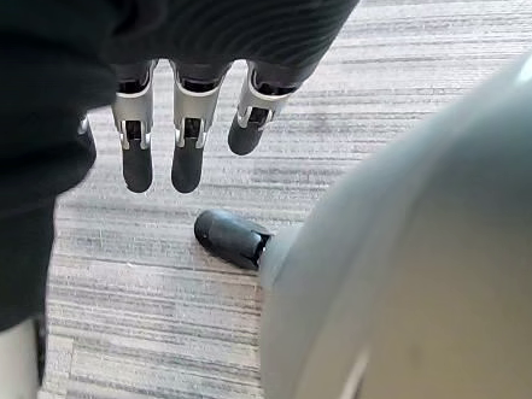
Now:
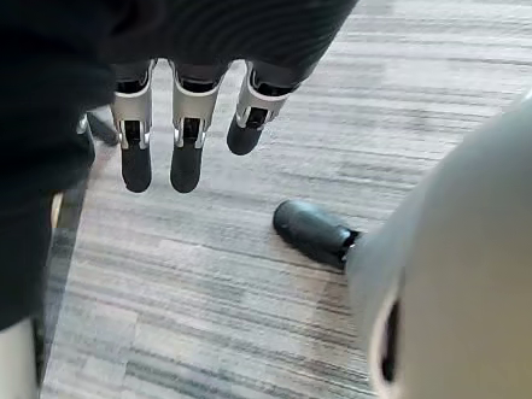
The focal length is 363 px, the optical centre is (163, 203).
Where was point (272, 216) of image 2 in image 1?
[193, 227]
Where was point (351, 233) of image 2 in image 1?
[262, 236]
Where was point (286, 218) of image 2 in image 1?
[206, 228]
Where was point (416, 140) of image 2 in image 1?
[318, 142]
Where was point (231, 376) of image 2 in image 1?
[169, 393]
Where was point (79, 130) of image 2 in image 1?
on the gripper
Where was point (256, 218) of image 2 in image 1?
[179, 230]
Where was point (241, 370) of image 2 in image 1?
[178, 385]
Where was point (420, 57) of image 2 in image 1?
hidden
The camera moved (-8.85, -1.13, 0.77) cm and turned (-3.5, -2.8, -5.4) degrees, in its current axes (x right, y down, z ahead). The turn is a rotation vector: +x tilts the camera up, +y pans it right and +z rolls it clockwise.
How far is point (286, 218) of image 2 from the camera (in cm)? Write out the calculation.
Same point in image 1: (206, 228)
Lens distortion: small
With the camera's turn undone = (206, 228) rotated by (3.5, 2.8, 5.4) degrees = (222, 211)
Parallax in x = 222 - 286 = -64 px
Pixels from centre = 222 - 163 = 59 px
Depth = (focal length * move right - pixels from centre * move ahead) / parallax = (363 * (-8.85) - 59 * 0.77) / (-64) = (-3212.55 - 45.43) / (-64) = -3257.98 / (-64) = 50.9 cm
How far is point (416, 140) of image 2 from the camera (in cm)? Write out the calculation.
Same point in image 1: (318, 142)
Lens distortion: small
With the camera's turn undone = (318, 142) rotated by (3.5, 2.8, 5.4) degrees = (348, 134)
Parallax in x = 348 - 416 = -68 px
Pixels from centre = 348 - 163 = 185 px
Depth = (focal length * move right - pixels from centre * move ahead) / parallax = (363 * (-8.85) - 185 * 0.77) / (-68) = (-3212.55 - 142.45) / (-68) = -3355 / (-68) = 49.3 cm
